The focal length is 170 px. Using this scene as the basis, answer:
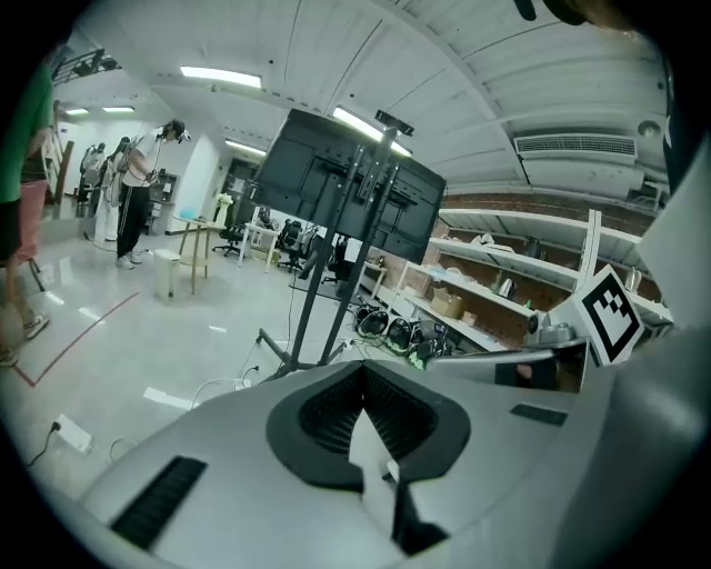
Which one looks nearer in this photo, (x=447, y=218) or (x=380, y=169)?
(x=380, y=169)

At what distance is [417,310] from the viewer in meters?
2.27

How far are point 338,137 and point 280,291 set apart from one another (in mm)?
1728

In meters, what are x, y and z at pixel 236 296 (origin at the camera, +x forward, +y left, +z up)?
(1.403, 1.148, -0.112)

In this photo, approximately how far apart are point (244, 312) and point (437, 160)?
301.3cm

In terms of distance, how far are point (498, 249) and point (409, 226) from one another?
3.177 feet

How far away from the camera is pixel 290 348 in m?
1.09

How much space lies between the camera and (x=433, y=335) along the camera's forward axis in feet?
4.53

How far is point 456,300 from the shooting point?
138.1cm

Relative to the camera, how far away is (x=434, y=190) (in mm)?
856

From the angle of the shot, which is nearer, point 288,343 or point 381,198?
point 381,198

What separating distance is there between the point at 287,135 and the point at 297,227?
313.7 cm

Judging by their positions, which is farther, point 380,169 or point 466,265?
point 466,265

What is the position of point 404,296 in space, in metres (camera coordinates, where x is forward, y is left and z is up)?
(1.958, -0.579, -0.141)

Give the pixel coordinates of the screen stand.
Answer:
(343, 280)

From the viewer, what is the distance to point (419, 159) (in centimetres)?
214.3

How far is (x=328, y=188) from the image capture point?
0.70 m

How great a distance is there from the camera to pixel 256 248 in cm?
277.4
